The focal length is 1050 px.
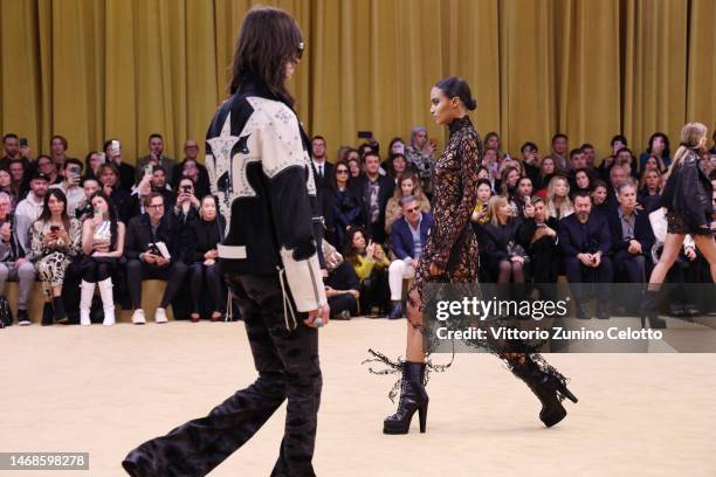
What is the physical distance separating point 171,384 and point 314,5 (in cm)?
835

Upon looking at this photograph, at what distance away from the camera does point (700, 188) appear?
339 inches

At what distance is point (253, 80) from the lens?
3.68 meters

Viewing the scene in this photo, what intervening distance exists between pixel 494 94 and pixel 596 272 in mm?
4635

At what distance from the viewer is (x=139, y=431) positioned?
520 cm

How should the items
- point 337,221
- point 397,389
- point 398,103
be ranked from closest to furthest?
point 397,389 < point 337,221 < point 398,103

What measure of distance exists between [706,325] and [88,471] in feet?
21.9

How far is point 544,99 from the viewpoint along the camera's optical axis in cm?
1430

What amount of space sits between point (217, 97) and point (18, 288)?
4448mm

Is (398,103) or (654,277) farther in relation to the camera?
(398,103)

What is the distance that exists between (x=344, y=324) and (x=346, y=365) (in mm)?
2591

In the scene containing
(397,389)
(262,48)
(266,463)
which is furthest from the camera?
(397,389)

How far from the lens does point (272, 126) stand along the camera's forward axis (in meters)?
3.54

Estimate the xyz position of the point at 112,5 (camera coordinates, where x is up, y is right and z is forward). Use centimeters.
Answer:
(295, -310, 1323)

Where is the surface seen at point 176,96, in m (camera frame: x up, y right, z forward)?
(1.84, -2.35, 13.55)

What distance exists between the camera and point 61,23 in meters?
13.3

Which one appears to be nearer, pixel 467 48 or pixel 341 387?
pixel 341 387

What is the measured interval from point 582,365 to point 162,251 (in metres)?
4.70

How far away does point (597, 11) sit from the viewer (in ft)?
46.6

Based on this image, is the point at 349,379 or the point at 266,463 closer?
the point at 266,463

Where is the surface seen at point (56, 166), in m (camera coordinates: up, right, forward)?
(0.84, -3.53, 12.29)

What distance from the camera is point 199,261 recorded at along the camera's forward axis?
10.4 m

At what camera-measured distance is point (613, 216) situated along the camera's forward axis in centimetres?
1070
